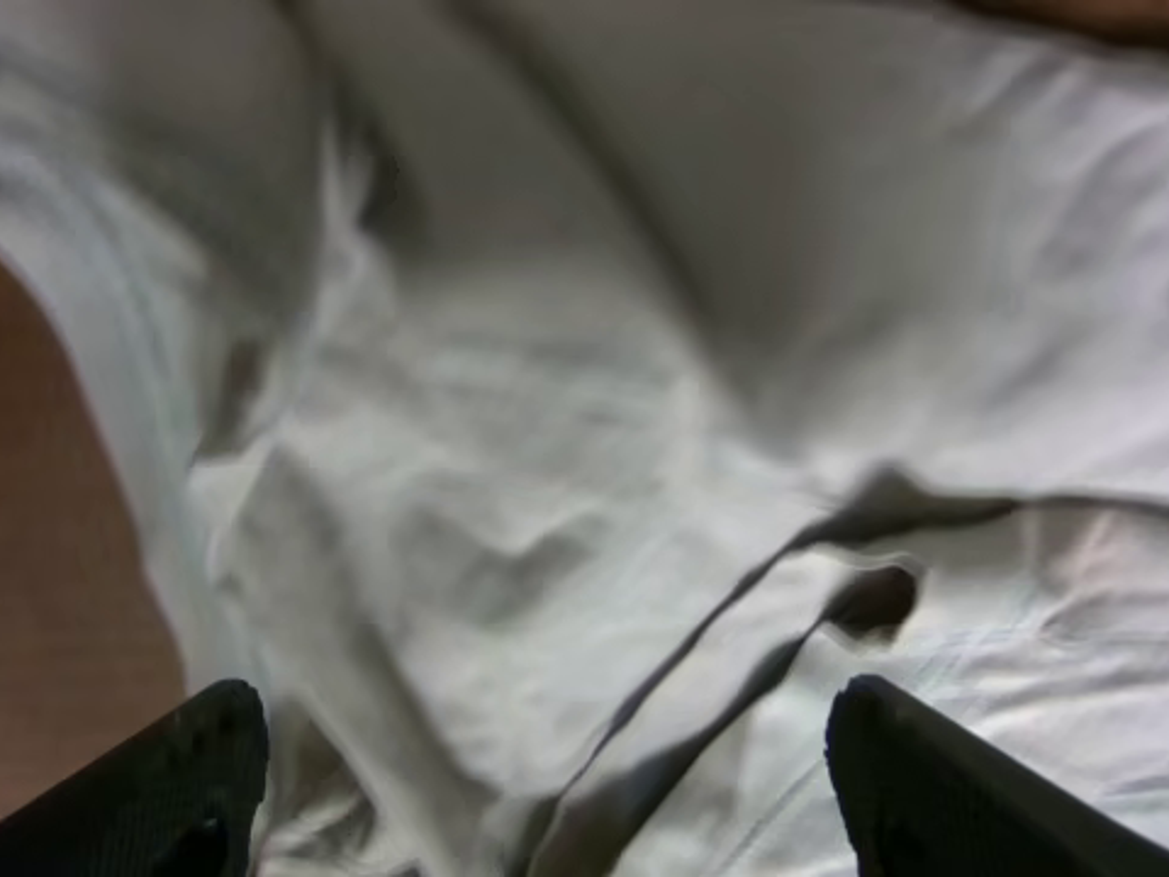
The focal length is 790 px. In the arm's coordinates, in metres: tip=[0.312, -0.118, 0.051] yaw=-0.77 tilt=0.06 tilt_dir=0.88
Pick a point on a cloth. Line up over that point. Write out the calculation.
Cloth: pixel (519, 278)
Spot straight below the gripper: (545, 508)
Gap right in the picture: about -0.005 m
Gap up in the picture: about 0.041 m
Picture right, in the arm's axes = (cos(yaw), sin(yaw)) = (cos(-0.77), sin(-0.77)) = (0.718, -0.696)
Picture up, in the arm's axes = (-sin(yaw), cos(yaw)) = (0.696, 0.718)
Move = gap right * picture right + gap up * picture up = -0.005 * (0.718, -0.696) + 0.041 * (0.696, 0.718) = (0.025, 0.033) m
Target = tip + move = (0.312, -0.118) + (0.025, 0.033) = (0.337, -0.085) m
Length of the move = sqrt(0.025^2 + 0.033^2) = 0.041 m
Lined up already (within 0.02 m)? 0.041 >= 0.02, so no
